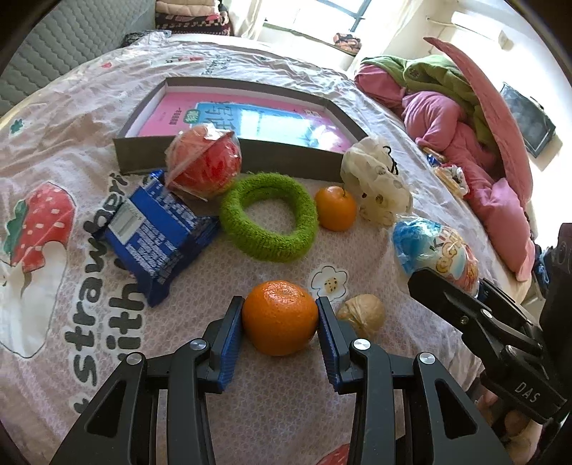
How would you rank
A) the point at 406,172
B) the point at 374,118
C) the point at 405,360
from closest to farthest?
the point at 405,360 → the point at 406,172 → the point at 374,118

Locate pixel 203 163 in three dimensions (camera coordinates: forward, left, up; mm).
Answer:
(110, 43, 45)

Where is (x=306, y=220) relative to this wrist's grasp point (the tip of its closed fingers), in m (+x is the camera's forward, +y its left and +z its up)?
(0.025, -0.018, 0.053)

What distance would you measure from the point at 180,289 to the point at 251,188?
0.086 m

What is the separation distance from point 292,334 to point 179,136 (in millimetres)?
130

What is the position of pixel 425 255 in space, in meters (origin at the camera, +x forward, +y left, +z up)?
(0.103, -0.078, -0.006)

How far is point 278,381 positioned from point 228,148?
13.5 centimetres

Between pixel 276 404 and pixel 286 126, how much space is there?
0.310m

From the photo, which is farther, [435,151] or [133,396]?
[435,151]

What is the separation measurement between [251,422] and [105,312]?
102mm

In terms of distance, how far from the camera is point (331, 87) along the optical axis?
0.541m

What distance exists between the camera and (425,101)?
515 millimetres

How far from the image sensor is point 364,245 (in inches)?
7.26

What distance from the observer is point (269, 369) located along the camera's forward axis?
10.7cm

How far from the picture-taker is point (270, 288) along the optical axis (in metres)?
0.106

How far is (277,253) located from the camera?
13.0 centimetres

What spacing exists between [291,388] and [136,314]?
97 mm

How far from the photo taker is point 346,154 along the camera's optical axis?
17.7cm

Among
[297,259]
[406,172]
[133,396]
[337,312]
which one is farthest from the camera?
[406,172]

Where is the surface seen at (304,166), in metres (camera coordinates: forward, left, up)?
(0.207, -0.021, 0.077)

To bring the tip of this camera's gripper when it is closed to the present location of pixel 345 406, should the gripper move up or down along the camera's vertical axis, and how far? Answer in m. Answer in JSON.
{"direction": "down", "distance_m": 0.062}

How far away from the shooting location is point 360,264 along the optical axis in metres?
0.173

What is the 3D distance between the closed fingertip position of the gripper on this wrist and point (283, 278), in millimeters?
21

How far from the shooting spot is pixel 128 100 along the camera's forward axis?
0.709ft

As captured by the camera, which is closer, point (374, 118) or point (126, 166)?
point (126, 166)

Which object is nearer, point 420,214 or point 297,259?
point 297,259

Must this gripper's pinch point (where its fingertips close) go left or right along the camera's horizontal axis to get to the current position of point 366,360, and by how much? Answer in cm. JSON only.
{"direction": "right", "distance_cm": 3.1}
